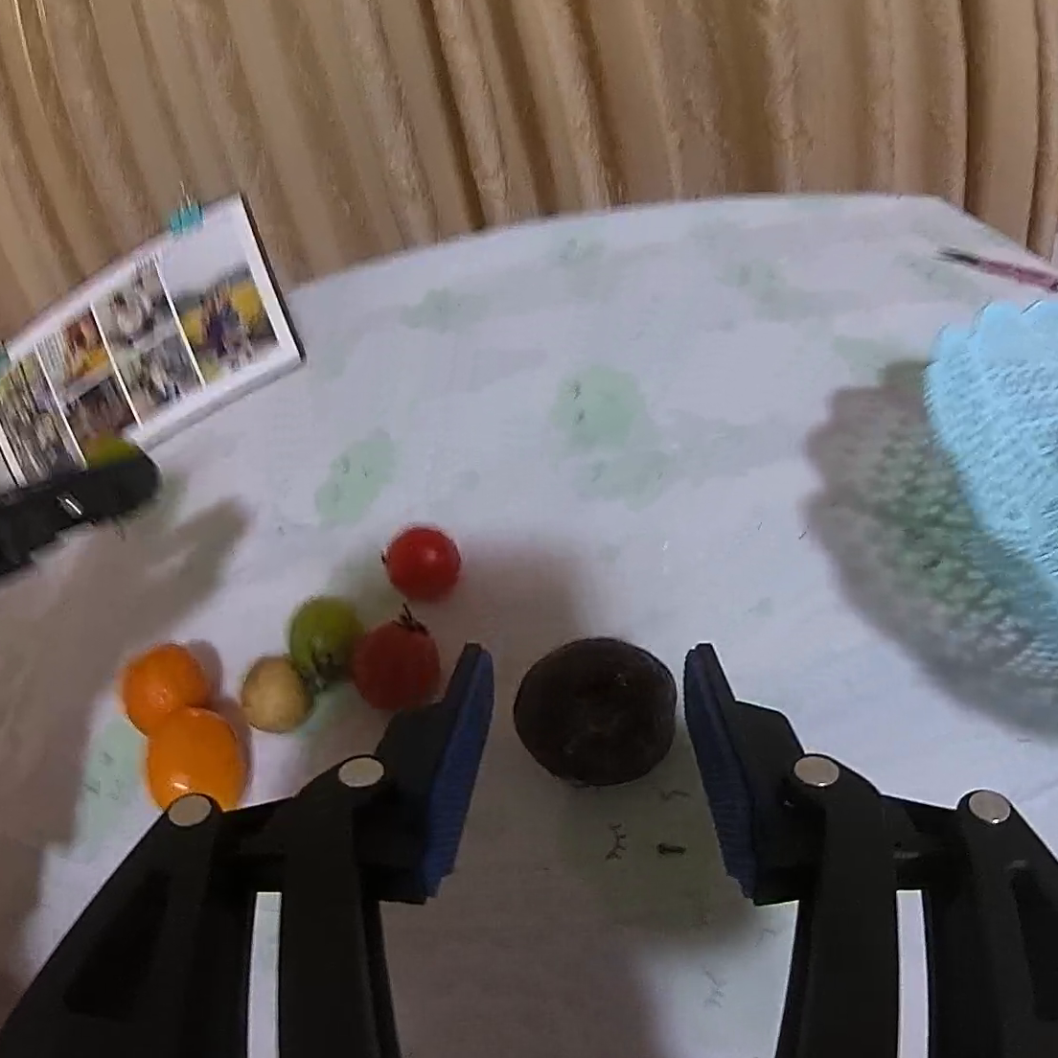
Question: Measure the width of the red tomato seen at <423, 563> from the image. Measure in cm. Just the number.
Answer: 2.9

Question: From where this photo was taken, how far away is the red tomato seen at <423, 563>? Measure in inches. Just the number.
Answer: 7.9

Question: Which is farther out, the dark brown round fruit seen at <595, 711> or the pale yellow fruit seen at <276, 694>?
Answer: pale yellow fruit

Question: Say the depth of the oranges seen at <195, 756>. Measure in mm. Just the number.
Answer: 145

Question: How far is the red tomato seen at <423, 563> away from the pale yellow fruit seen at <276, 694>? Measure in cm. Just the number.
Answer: 6.9

